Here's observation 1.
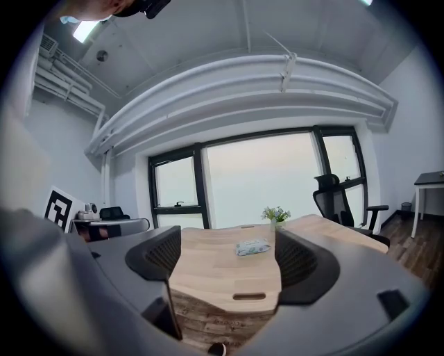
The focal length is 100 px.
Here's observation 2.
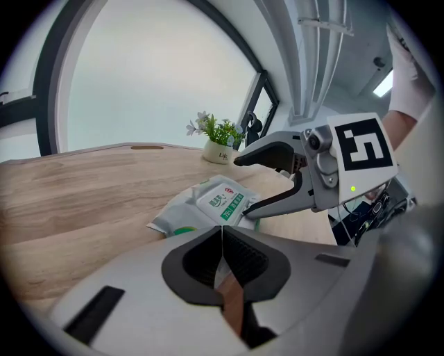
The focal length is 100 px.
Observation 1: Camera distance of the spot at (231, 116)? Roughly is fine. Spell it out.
one hundred eight centimetres
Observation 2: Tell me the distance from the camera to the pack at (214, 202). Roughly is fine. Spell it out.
fifteen centimetres
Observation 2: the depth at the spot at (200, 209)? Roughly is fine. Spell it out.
thirteen centimetres
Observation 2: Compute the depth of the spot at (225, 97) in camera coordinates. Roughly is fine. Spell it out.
ninety-one centimetres
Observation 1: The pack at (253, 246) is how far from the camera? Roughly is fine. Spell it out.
fifty-two centimetres
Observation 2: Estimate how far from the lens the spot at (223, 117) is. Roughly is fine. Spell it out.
one hundred six centimetres
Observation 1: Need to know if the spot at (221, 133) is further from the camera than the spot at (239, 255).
yes
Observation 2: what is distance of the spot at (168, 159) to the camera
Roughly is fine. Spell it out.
thirty-two centimetres
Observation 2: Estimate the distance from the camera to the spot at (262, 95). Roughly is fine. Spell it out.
one hundred thirty-one centimetres
